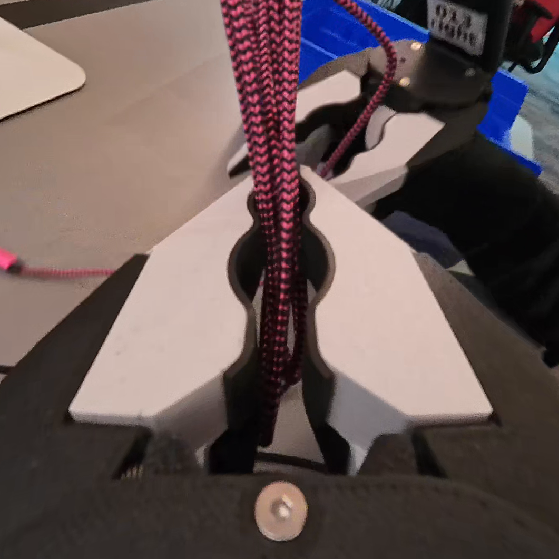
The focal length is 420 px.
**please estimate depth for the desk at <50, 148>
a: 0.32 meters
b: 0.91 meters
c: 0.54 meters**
a: 0.32 meters

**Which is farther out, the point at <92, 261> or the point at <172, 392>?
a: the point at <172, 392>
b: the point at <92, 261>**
b: the point at <92, 261>

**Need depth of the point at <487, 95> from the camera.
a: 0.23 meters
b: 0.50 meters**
a: 0.23 meters

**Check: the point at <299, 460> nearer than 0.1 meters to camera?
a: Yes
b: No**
b: No

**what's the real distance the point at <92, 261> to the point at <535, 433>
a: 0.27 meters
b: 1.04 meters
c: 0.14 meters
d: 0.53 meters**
a: 0.27 meters

